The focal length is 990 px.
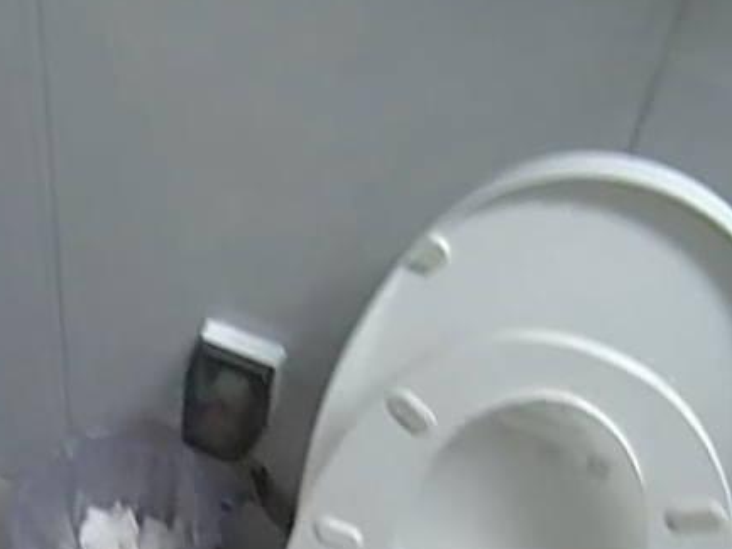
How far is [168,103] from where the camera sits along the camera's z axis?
3.463ft

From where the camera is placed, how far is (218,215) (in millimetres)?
1136

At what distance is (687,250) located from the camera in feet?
2.667

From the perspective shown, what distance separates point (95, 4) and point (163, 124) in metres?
0.148

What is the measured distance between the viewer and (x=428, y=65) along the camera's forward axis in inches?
36.22

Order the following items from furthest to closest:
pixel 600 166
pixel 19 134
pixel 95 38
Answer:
pixel 19 134 > pixel 95 38 > pixel 600 166

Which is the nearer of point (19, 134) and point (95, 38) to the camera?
point (95, 38)

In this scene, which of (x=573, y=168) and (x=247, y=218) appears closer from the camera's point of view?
(x=573, y=168)

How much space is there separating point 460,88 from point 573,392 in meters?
0.296

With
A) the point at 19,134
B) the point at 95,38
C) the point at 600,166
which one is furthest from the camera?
the point at 19,134

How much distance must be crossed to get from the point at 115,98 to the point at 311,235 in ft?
0.868

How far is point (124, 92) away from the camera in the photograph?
3.488 ft

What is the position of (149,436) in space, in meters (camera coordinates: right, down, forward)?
(-0.301, 0.223, 1.396)

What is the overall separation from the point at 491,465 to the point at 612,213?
354 millimetres

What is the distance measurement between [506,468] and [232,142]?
45.0cm

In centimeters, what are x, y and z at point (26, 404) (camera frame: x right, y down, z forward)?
(-51.3, 19.3, 150.7)

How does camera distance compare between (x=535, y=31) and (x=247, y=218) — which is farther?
(x=247, y=218)

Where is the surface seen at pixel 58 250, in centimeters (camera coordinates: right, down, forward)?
(-39.7, -3.2, 127.2)

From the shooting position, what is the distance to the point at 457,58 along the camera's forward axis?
0.899 m

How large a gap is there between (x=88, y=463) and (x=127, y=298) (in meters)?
0.274

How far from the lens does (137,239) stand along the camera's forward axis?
1196 millimetres

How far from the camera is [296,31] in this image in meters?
0.957

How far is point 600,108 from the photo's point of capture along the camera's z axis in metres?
0.853
